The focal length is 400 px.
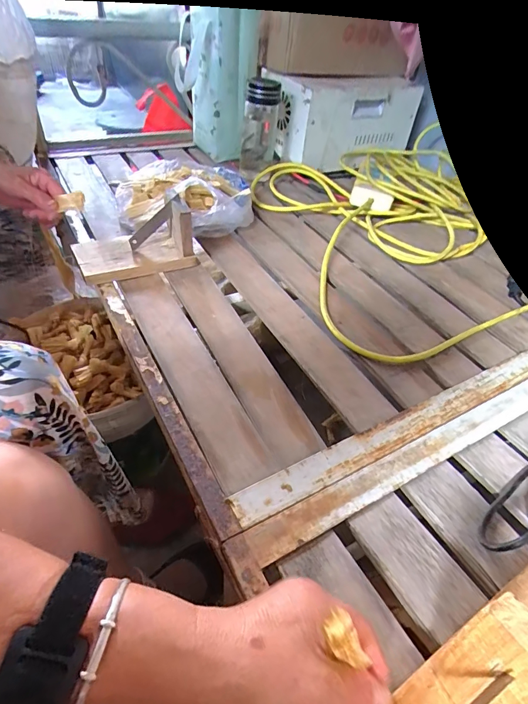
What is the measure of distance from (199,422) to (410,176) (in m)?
0.76

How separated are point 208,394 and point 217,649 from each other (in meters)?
0.26

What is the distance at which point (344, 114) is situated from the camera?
83.0cm

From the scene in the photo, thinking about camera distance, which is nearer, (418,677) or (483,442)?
(418,677)

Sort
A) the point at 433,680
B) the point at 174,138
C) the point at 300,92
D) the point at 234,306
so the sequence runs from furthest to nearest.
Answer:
the point at 174,138, the point at 300,92, the point at 234,306, the point at 433,680

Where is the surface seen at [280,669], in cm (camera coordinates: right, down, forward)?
(0.9, 16.2, 20.4)

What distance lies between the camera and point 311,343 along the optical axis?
0.52 m

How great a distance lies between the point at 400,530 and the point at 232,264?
444 mm

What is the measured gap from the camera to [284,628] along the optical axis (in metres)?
0.22

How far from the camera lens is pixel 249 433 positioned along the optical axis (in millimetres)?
417

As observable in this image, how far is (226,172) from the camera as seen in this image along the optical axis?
2.626ft

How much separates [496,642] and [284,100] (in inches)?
37.07

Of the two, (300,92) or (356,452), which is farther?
(300,92)

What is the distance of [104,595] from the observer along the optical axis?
0.708 ft

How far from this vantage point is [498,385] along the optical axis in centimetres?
48.8

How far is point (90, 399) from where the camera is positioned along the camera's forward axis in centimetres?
53.6

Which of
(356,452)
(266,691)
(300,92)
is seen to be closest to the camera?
(266,691)

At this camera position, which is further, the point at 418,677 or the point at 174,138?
the point at 174,138

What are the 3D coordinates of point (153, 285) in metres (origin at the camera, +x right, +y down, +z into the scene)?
(-0.158, -0.095, 0.568)

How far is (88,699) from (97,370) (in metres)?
0.41

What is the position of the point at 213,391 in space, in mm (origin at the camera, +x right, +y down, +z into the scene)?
(-56, 44, 445)

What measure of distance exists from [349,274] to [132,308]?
33.7 cm

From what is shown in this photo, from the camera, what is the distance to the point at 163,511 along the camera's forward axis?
0.76m
